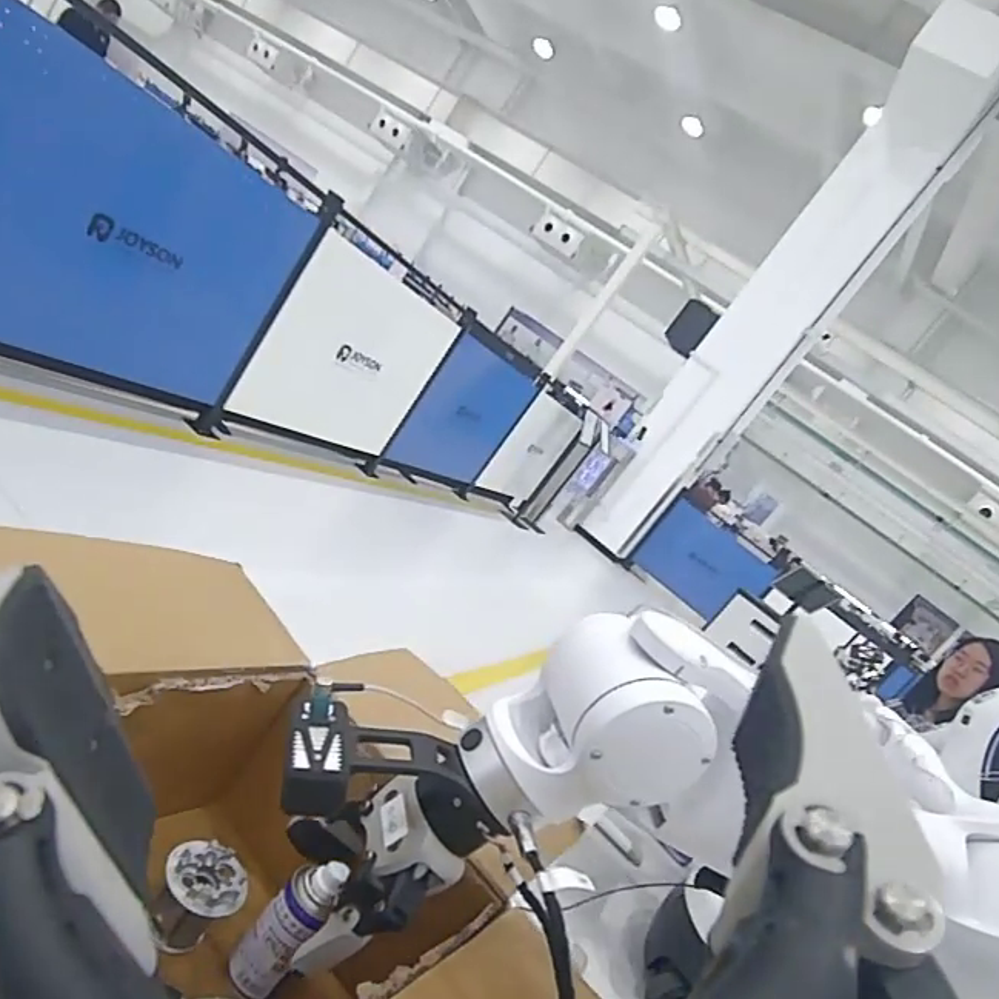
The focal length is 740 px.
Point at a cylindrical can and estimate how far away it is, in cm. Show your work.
Location: (202, 872)
Edges: (184, 951), (217, 842)
Apparent size = sqrt((217 - 184)**2 + (951 - 842)**2) = 114 px
Actual size ~ 7.4 cm
Distance from the camera = focal length * actual size / apparent size = 740 * 7.4 / 114 = 48.0 cm
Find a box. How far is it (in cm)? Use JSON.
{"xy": [202, 668], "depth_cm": 50.2}
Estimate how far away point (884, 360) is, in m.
8.99
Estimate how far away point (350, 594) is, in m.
2.97
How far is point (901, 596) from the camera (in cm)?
912.4
